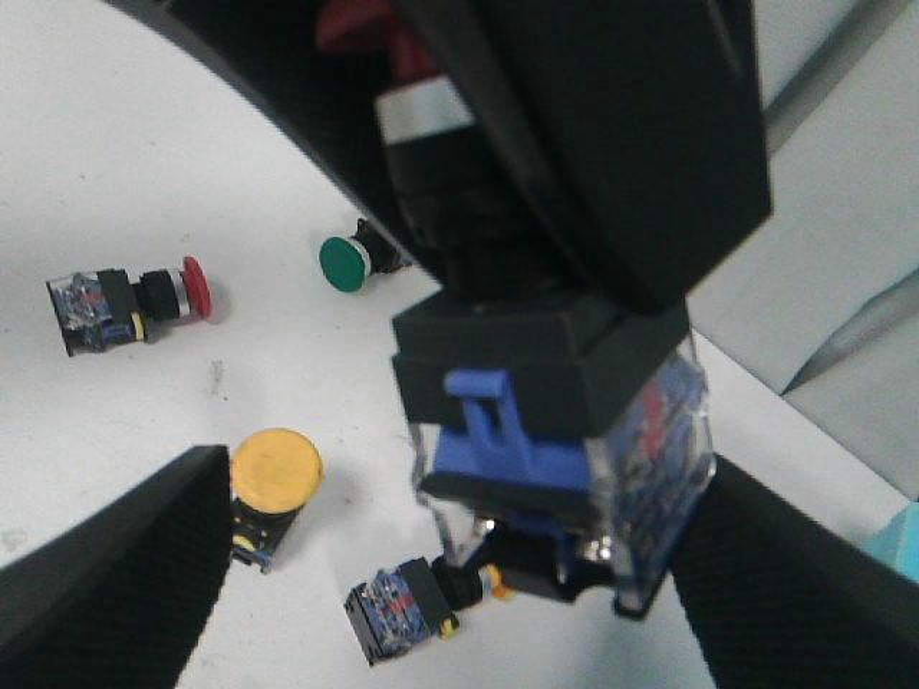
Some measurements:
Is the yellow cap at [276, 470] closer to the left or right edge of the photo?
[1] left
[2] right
[1] left
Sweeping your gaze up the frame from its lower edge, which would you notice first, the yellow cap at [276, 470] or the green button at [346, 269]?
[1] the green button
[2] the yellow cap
[2] the yellow cap
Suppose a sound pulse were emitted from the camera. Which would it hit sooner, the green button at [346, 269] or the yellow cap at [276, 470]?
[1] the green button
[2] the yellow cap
[2] the yellow cap
